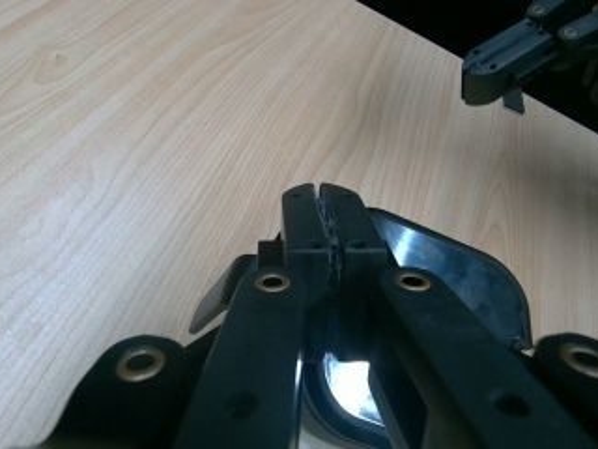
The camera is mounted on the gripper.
Operator: Determine whether the point at (x=348, y=232) is located at a distance greater than 2.5 inches from the camera.
a: No
b: Yes
Robot: b
Operator: The point at (x=227, y=105) — depth?
a: 22 inches
b: 2 inches
c: 5 inches
d: 11 inches
Robot: d
Operator: Given 1 inch, is the point at (x=395, y=311) nearer the camera than that?
a: No
b: Yes
Robot: a
Operator: In this image, which is closer: the point at (x=256, y=83) or the point at (x=509, y=58)?
a: the point at (x=509, y=58)
b: the point at (x=256, y=83)
Robot: a
